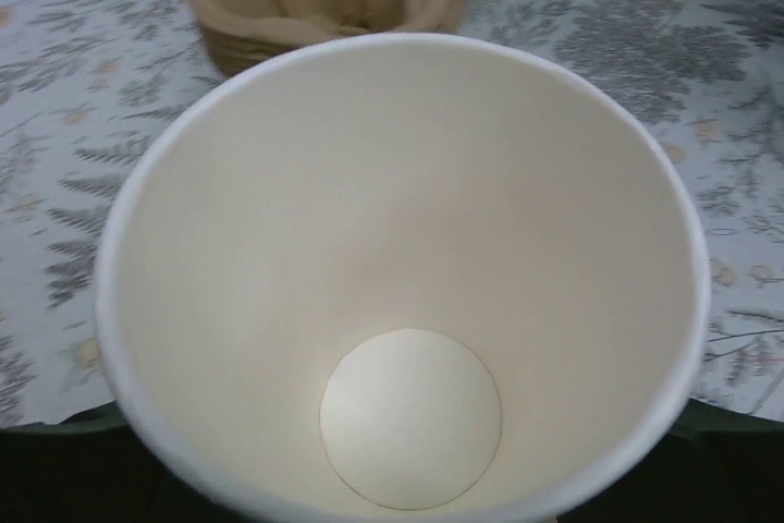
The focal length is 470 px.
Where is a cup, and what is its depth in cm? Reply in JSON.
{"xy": [406, 182], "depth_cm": 10.9}
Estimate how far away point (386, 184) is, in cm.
10.9
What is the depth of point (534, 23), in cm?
29.0
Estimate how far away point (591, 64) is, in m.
0.268
